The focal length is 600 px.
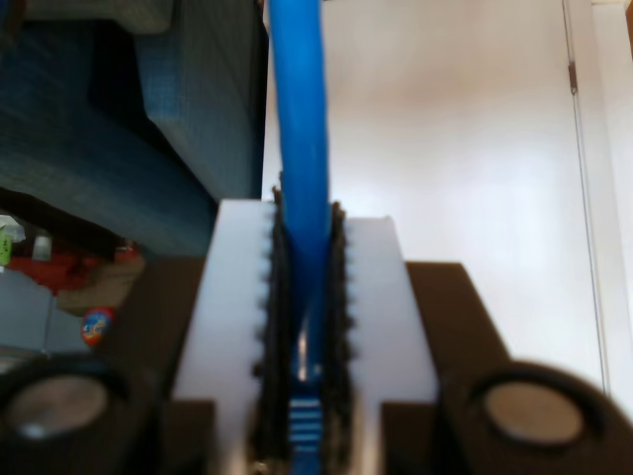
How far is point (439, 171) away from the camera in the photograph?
166.0 cm

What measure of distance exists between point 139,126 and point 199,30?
0.216 m

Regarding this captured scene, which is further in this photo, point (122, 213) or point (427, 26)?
point (427, 26)

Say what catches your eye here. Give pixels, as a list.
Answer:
- cable (300,119)

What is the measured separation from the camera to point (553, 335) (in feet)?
4.824

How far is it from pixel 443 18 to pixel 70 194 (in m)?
1.252

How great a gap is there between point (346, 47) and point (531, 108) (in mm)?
592

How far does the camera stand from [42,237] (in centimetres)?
301.7

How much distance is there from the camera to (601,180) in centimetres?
154.4

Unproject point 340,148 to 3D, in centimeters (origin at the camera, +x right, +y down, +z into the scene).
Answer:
(5.0, -25.3, 176.6)

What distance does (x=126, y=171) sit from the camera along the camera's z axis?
3.717 ft

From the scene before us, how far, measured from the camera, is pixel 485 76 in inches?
67.38

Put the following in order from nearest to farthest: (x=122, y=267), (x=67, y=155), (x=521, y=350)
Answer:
(x=67, y=155)
(x=521, y=350)
(x=122, y=267)

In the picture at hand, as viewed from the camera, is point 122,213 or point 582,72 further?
point 582,72

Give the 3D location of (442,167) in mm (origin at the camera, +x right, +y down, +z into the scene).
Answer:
(328, -186, 1661)

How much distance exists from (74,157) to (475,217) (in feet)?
3.316

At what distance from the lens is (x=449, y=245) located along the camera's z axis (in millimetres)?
1593

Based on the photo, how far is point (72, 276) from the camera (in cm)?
333.7
